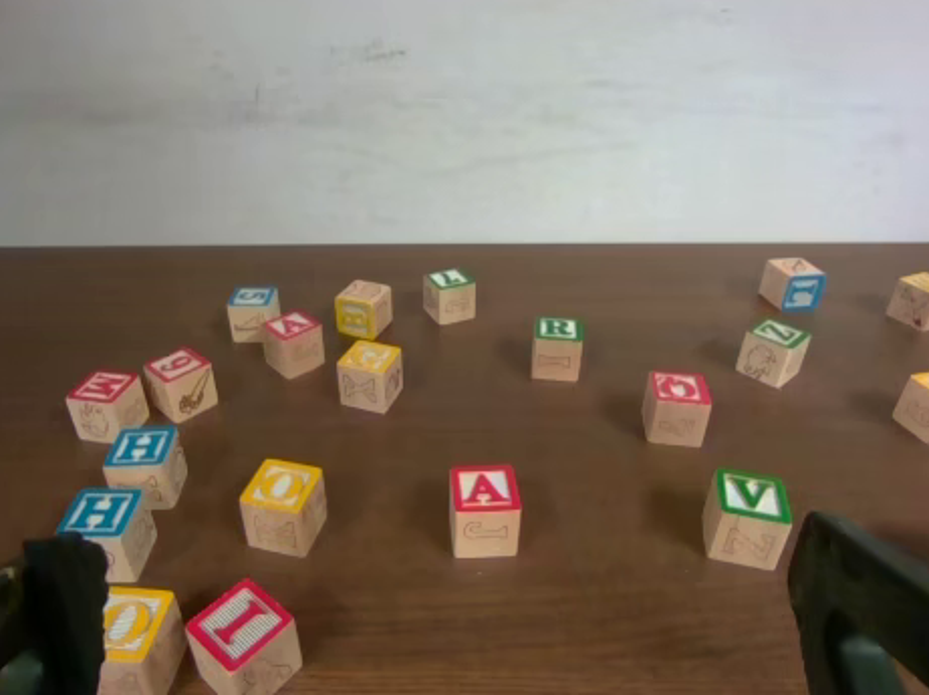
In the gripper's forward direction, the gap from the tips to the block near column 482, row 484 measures 17.3 centimetres.
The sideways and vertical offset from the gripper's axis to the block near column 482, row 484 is 2.5 centimetres right and 12.5 centimetres down.
